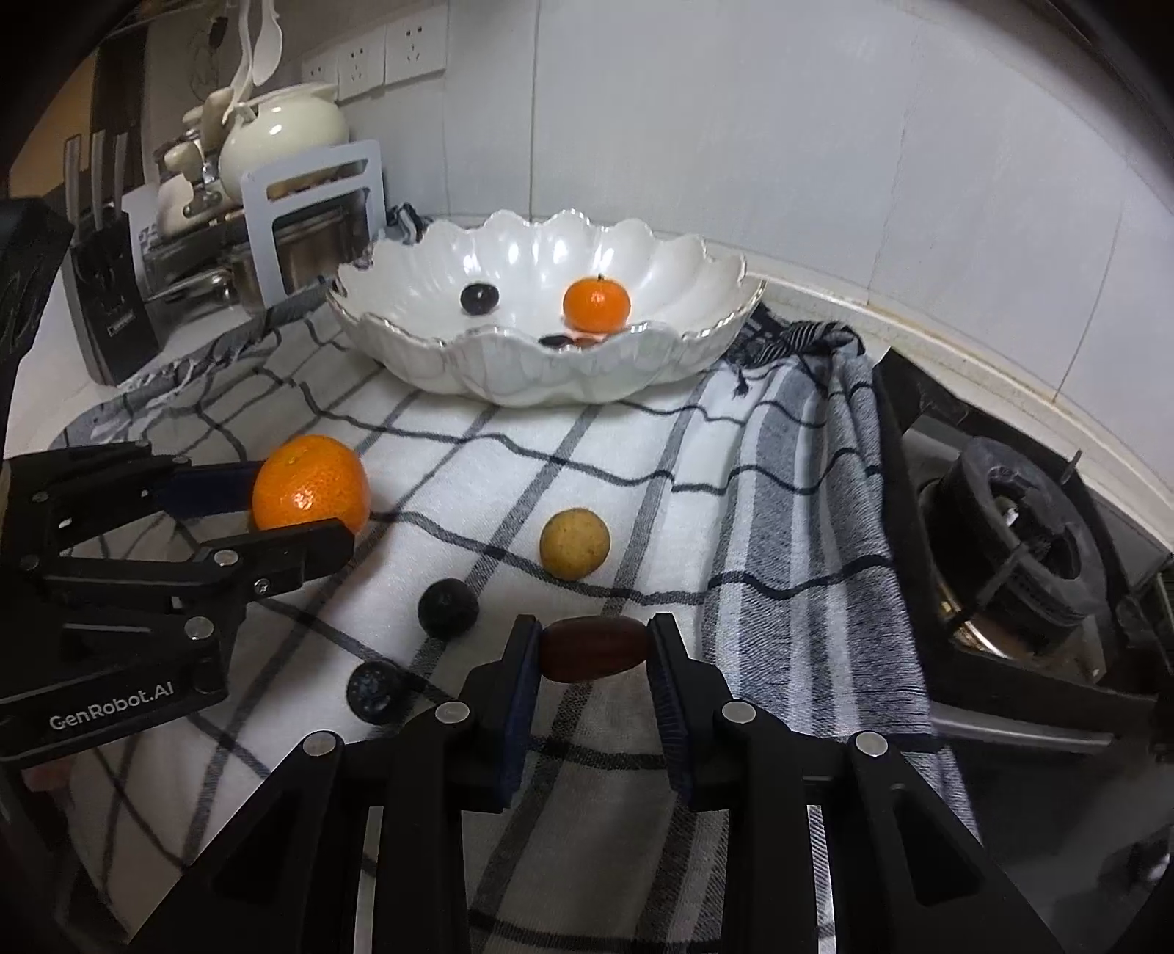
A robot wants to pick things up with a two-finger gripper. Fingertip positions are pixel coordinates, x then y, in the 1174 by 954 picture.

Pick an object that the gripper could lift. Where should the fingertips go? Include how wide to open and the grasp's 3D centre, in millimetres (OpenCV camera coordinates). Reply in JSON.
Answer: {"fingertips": [[338, 740], [422, 651]], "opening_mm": 45, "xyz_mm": [-72, 64, 130]}

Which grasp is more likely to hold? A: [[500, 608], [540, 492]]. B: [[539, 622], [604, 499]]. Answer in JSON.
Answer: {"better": "B", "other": "slips"}

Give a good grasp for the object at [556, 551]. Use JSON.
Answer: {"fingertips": [[511, 553], [634, 556]]}

